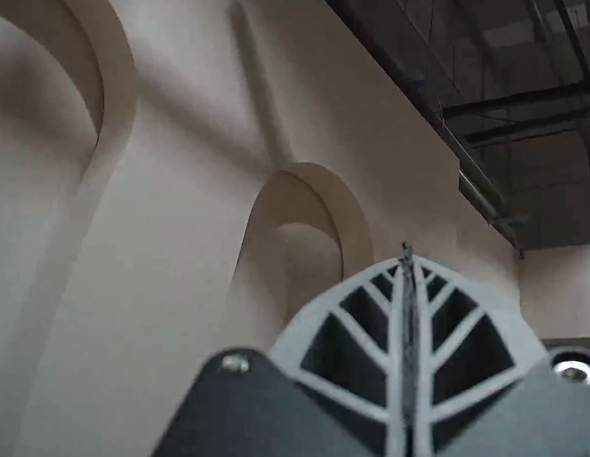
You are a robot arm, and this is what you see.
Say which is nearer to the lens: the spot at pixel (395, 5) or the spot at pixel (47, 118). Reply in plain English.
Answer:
Between the spot at pixel (395, 5) and the spot at pixel (47, 118), the lens is nearest to the spot at pixel (47, 118).
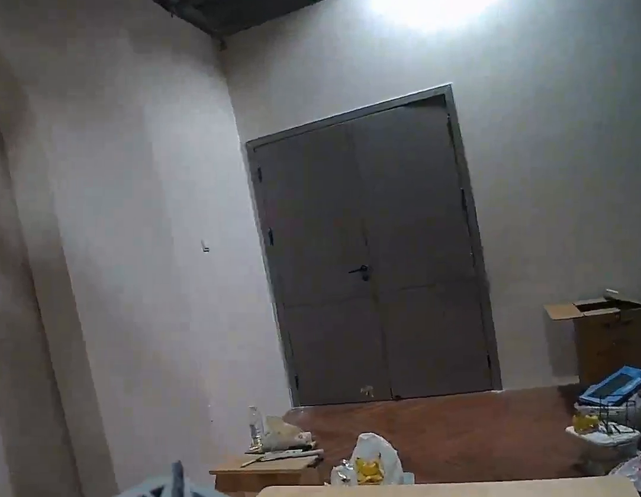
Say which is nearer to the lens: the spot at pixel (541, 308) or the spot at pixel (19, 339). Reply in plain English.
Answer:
Between the spot at pixel (541, 308) and the spot at pixel (19, 339), the lens is nearest to the spot at pixel (19, 339).
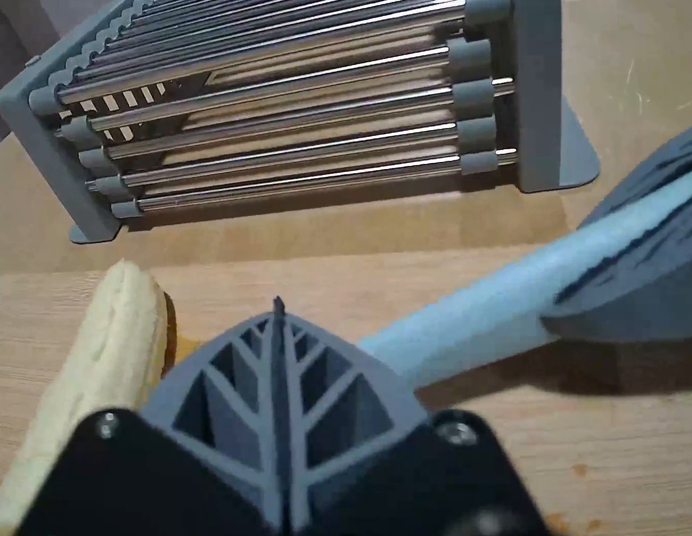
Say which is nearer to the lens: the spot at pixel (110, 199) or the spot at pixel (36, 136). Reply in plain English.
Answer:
Between the spot at pixel (110, 199) and the spot at pixel (36, 136), the lens is nearest to the spot at pixel (36, 136).
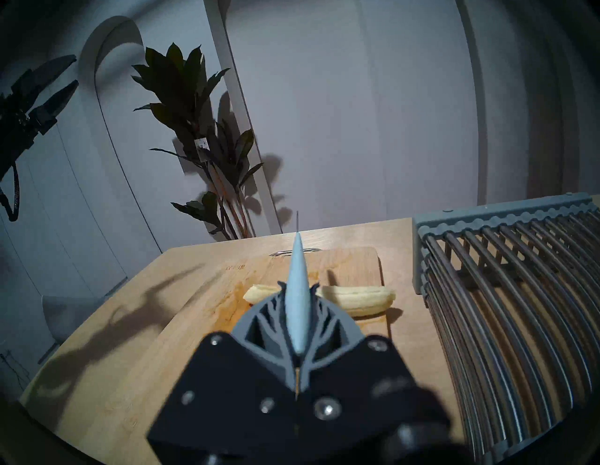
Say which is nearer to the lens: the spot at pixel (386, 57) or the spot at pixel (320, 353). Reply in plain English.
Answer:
Between the spot at pixel (386, 57) and the spot at pixel (320, 353), the lens is nearest to the spot at pixel (320, 353).
